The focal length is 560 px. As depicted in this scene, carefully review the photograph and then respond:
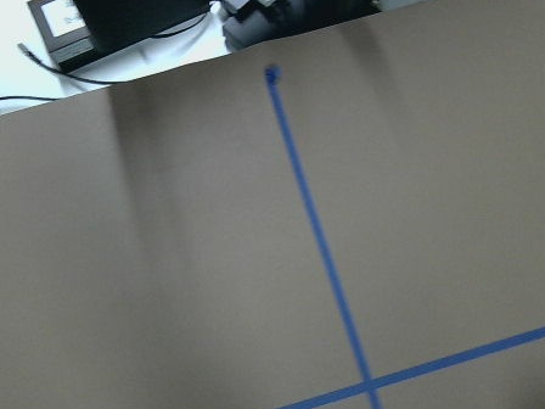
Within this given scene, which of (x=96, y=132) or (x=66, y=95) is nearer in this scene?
(x=96, y=132)

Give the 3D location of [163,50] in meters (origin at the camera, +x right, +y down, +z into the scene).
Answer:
(-0.139, -0.197, 0.704)

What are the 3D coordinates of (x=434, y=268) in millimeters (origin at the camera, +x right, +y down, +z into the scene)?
(169, 66, 605)

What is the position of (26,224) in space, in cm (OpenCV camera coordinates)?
(-27.3, 2.3, 61.0)

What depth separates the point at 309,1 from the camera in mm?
654

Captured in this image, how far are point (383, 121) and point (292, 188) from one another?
12.7cm

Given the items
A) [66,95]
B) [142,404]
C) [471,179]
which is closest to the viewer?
[142,404]

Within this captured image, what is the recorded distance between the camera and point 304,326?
0.593 metres

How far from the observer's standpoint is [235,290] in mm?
598

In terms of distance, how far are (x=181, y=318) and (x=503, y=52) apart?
0.462 metres

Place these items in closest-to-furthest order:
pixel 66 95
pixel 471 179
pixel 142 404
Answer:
1. pixel 142 404
2. pixel 471 179
3. pixel 66 95

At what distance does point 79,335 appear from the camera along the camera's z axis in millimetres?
591

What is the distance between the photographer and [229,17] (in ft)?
2.318

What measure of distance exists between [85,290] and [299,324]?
23.0 cm

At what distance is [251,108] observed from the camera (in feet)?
2.067

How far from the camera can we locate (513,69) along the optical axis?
2.104 ft

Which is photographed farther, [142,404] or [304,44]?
[304,44]

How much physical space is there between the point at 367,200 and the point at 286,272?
0.117 m

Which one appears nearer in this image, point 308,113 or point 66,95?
point 308,113

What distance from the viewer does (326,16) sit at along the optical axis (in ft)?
2.139

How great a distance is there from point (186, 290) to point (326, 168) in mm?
200

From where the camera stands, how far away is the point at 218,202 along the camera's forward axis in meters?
0.613

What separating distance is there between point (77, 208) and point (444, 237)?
0.399 m
